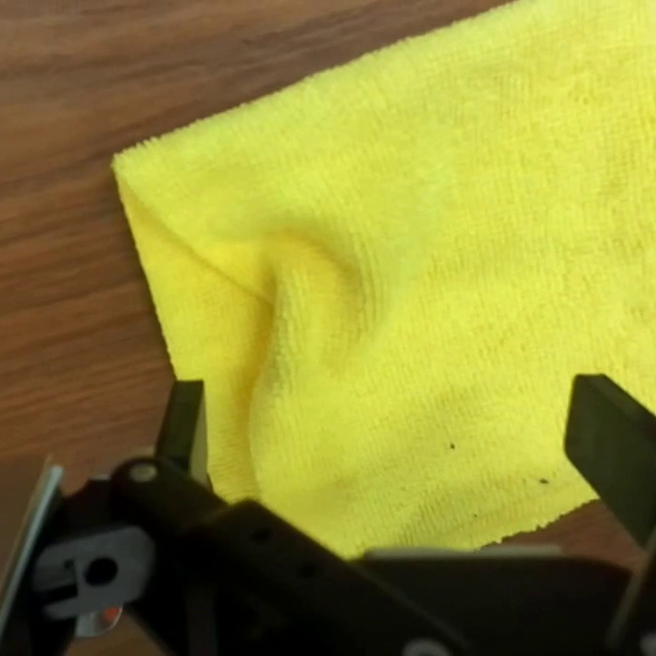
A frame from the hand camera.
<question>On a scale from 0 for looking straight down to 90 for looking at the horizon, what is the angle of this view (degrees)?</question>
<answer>19</answer>
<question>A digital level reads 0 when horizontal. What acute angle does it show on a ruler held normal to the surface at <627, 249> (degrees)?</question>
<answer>83</answer>
